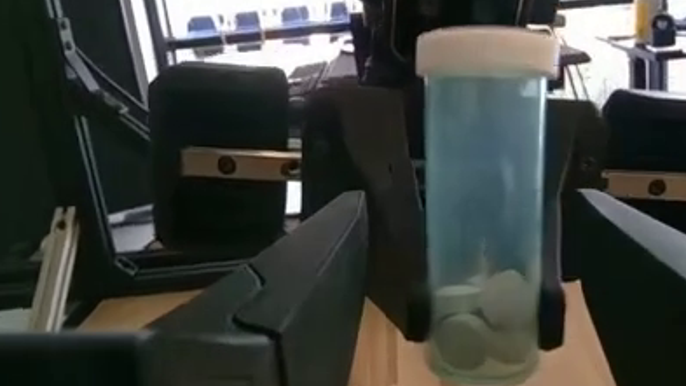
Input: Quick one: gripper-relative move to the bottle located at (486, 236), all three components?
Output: right 0.000 m, down 0.000 m, back 0.008 m
